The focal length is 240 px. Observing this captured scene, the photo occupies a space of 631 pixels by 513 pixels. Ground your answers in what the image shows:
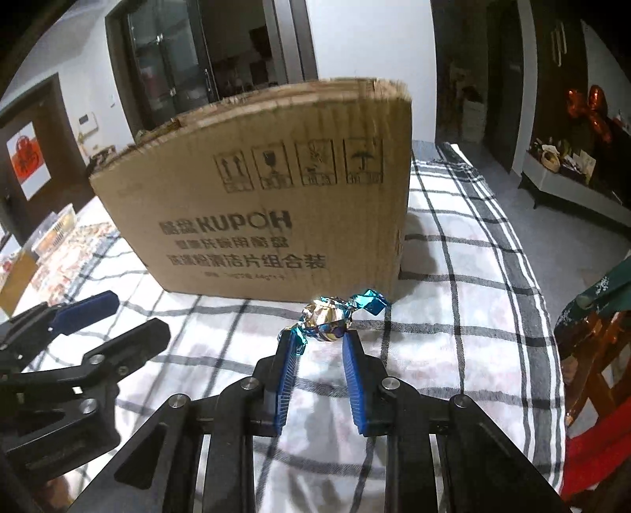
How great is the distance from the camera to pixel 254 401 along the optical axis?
2.84 inches

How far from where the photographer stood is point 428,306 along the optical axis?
191mm

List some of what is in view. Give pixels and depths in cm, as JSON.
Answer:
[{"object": "candy", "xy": [327, 315], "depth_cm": 12.2}]

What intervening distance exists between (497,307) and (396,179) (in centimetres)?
15.7

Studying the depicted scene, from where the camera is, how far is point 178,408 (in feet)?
0.200

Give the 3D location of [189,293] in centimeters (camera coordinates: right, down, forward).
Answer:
(-14.2, 2.4, 23.9)

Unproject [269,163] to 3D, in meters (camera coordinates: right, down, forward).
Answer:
(-0.026, -0.057, 0.118)

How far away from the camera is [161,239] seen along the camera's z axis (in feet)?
0.580

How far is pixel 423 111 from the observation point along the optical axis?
3.173ft

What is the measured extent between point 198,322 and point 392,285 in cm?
18.0

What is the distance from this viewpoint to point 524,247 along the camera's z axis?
116.0 cm

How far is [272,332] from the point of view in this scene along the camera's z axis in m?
0.196

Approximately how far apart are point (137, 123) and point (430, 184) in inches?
86.55

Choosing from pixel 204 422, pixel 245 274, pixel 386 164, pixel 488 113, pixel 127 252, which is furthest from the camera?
pixel 488 113

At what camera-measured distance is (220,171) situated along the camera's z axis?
0.406 ft

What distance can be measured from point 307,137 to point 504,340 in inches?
8.17

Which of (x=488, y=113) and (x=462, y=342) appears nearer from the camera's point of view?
(x=462, y=342)
